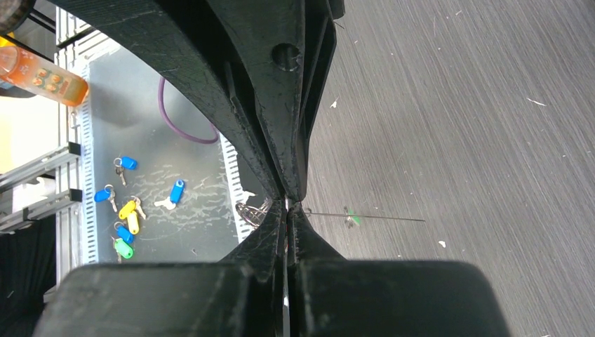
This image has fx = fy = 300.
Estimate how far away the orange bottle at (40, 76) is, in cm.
64.3
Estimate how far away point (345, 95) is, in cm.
52.7
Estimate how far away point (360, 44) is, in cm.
53.5
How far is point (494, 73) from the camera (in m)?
0.454
